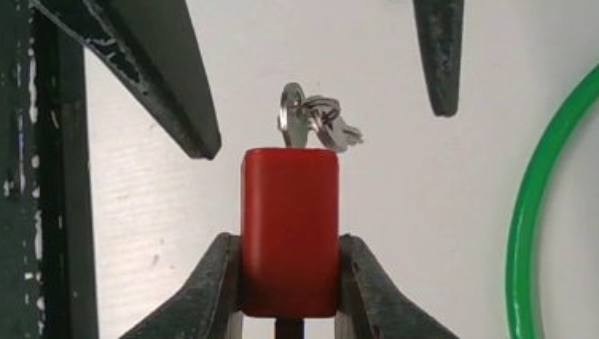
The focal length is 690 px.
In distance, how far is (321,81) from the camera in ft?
1.246

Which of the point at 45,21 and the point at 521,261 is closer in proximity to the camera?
the point at 521,261

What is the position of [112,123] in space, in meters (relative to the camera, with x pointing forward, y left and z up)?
(0.393, 0.107, 0.026)

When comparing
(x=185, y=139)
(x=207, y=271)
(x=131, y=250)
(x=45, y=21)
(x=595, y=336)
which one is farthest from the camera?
(x=45, y=21)

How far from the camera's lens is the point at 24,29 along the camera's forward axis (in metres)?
0.413

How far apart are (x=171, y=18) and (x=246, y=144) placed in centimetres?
23.7

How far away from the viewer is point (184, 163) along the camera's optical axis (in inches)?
14.99

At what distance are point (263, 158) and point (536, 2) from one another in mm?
296

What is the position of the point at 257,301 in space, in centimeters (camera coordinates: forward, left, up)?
(12.0, 0.7, -2.3)

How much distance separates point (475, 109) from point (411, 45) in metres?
0.050

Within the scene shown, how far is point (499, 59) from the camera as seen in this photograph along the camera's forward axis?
367mm

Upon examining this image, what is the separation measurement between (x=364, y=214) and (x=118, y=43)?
0.823 ft

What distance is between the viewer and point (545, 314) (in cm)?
33.4

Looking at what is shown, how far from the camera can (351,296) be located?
4.59 inches

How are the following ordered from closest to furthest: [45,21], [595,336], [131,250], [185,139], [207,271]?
[207,271] → [185,139] → [595,336] → [131,250] → [45,21]

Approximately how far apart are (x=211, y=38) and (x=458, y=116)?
0.480 feet

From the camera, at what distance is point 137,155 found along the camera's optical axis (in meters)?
0.386

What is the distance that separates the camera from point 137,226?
0.376 meters

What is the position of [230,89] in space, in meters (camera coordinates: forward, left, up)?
(0.387, 0.039, 0.045)

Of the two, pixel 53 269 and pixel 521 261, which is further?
pixel 53 269

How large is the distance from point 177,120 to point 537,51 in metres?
0.277

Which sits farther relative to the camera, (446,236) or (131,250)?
(131,250)

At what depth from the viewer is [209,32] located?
397mm
